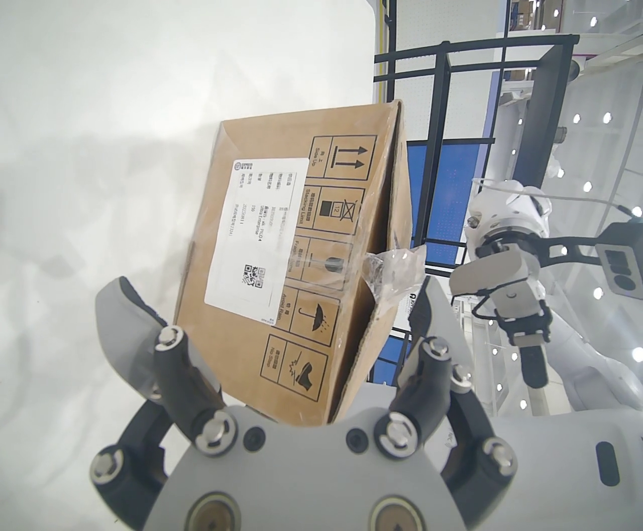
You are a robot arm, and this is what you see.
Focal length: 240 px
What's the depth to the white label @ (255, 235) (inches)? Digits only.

7.5

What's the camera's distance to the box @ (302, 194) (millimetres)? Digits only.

175

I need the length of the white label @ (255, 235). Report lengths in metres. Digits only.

0.126

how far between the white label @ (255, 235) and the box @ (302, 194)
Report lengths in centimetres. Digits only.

4.9

